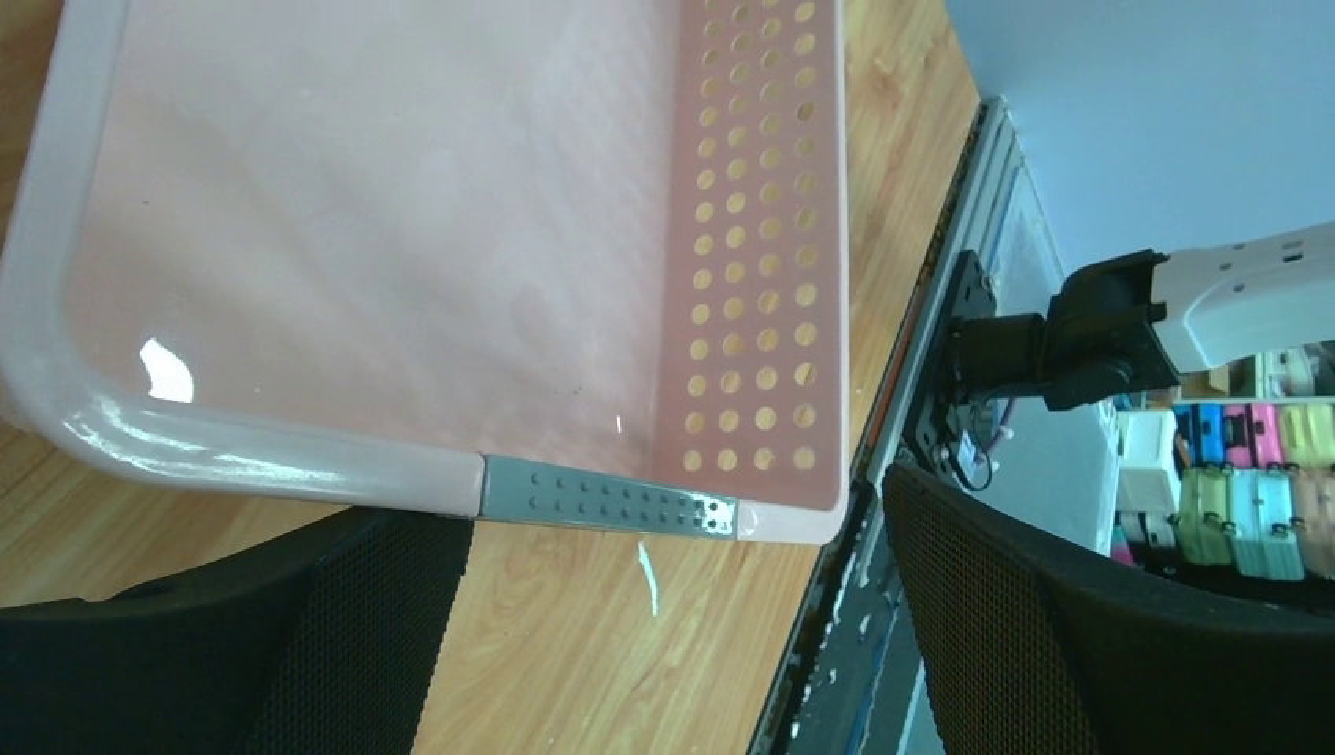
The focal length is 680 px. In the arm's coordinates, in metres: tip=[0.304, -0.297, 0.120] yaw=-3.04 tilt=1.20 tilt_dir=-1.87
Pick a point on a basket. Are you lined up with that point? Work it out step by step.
Basket: at (424, 266)
Where the gripper would land if lowered vertically: (661, 469)
Gap right in the image ≈ -0.016 m
Gap up in the image ≈ 0.065 m
Image right, in the arm's axes = (cos(yaw), sin(yaw)) = (cos(-3.04), sin(-3.04)) = (-0.995, -0.101)
Image up, in the arm's axes = (-sin(yaw), cos(yaw)) = (0.101, -0.995)
Move = gap right × image right + gap up × image up = -0.016 × (-0.995, -0.101) + 0.065 × (0.101, -0.995) = (0.022, -0.063) m
Target = tip + move = (0.304, -0.297) + (0.022, -0.063) = (0.326, -0.360) m
Distance to move = √(0.022² + (-0.063)²) = 0.067 m
Lined up (within 0.02 m)? 0.067 ≥ 0.02, so no
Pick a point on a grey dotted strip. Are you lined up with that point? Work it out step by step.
Grey dotted strip: at (543, 494)
Where the gripper would land if lowered vertically: (661, 469)
Gap right in the image ≈ -0.031 m
Gap up in the image ≈ -0.006 m
Image right, in the arm's axes = (cos(yaw), sin(yaw)) = (cos(-3.04), sin(-3.04)) = (-0.995, -0.101)
Image up, in the arm's axes = (-sin(yaw), cos(yaw)) = (0.101, -0.995)
Move = gap right × image right + gap up × image up = -0.031 × (-0.995, -0.101) + (-0.006) × (0.101, -0.995) = (0.030, 0.009) m
Target = tip + move = (0.304, -0.297) + (0.030, 0.009) = (0.334, -0.288) m
Distance to move = √(0.030² + 0.009²) = 0.031 m
Lined up (within 0.02 m)? 0.031 ≥ 0.02, so no
